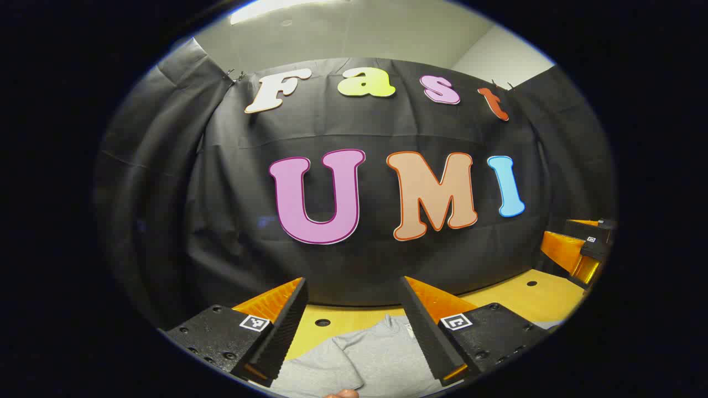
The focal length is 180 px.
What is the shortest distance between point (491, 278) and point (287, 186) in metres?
0.88

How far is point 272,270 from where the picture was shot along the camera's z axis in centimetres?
55.8

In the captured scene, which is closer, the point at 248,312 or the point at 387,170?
the point at 248,312

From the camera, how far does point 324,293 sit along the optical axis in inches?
22.11

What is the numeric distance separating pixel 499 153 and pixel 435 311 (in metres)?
0.80

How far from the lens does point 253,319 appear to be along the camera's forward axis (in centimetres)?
6.2

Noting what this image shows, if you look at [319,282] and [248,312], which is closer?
[248,312]

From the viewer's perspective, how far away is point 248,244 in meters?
0.55

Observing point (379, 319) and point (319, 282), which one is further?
point (319, 282)

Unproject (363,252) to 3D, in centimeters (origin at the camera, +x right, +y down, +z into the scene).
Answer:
(3.0, 18.7, 54.7)

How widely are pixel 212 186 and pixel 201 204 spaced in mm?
93

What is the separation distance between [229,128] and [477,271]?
1169mm

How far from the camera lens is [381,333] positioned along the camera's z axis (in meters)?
0.37

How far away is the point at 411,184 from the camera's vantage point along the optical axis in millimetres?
550

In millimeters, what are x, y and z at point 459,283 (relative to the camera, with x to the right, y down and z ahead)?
(384, 337, 496)

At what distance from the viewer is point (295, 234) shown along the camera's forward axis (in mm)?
557

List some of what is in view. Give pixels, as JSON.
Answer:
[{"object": "wooden table", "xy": [531, 298]}, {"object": "grey garment", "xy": [368, 356]}]

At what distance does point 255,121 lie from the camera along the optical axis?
1.926 ft
